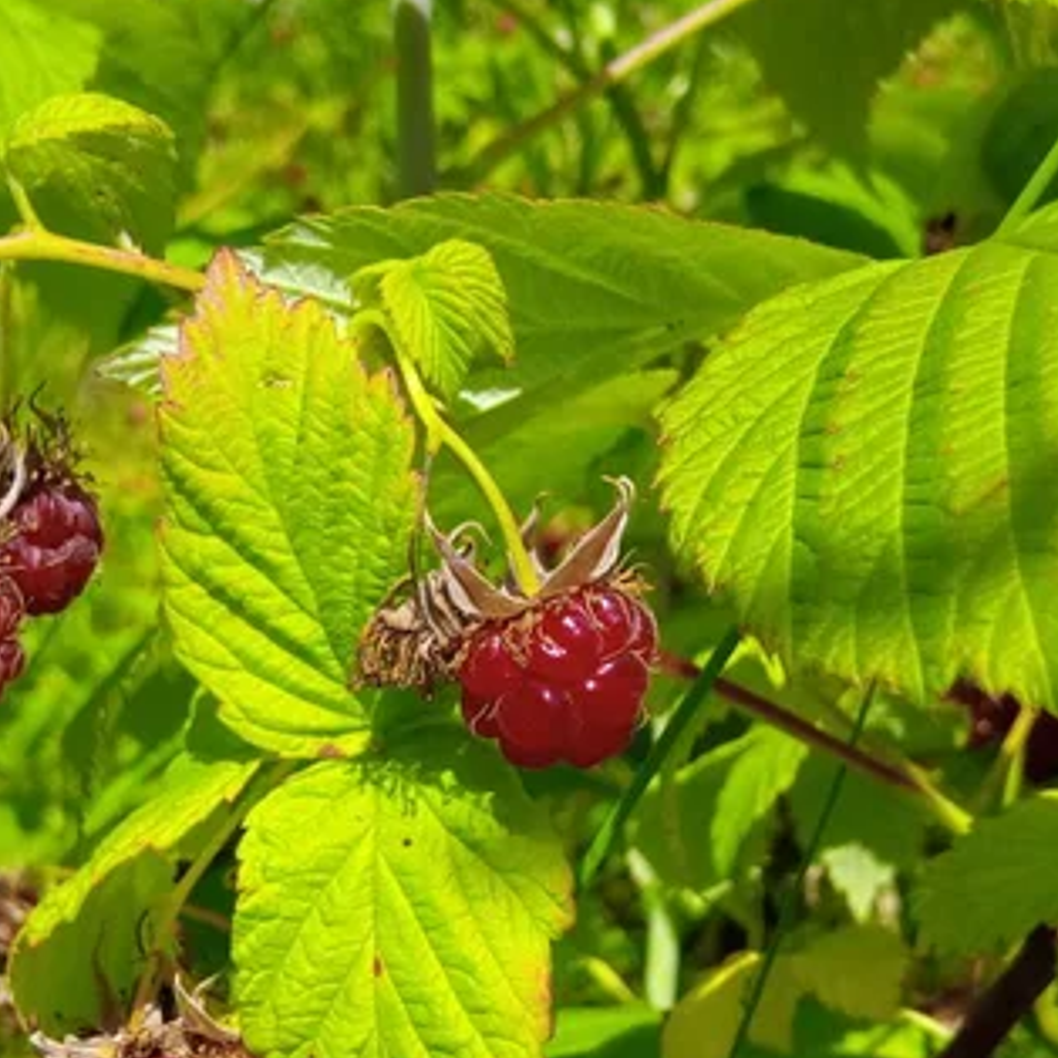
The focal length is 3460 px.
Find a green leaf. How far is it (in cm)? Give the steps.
Position in the image: (564, 274)
Edges: (261, 254), (840, 267)
Apparent size = sqrt((840 - 261)^2 + (267 - 254)^2) = 579 px
Actual size ≈ 4.8 cm
Depth = focal length * actual size / apparent size = 3460 * 4.8 / 579 = 28.7 cm
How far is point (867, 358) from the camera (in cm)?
26.1
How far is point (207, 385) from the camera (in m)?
0.248
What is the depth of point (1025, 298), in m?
0.261
